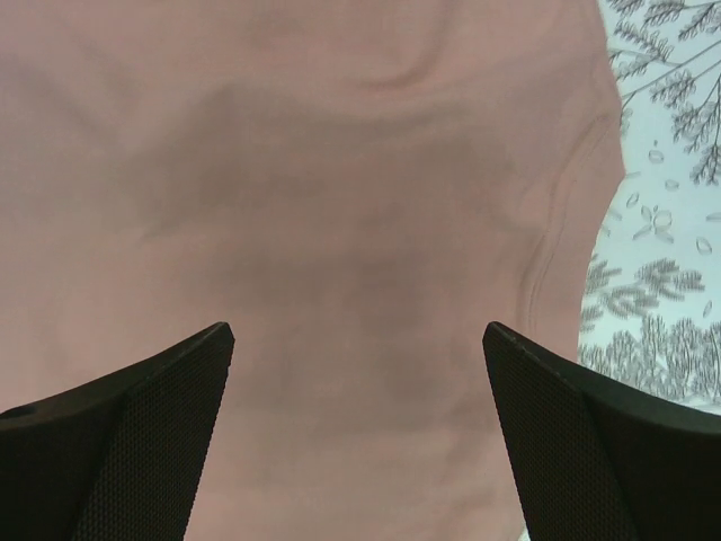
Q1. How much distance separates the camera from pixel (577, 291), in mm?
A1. 210 mm.

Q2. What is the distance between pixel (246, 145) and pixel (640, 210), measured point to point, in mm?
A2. 181 mm.

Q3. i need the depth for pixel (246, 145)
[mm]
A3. 195 mm.

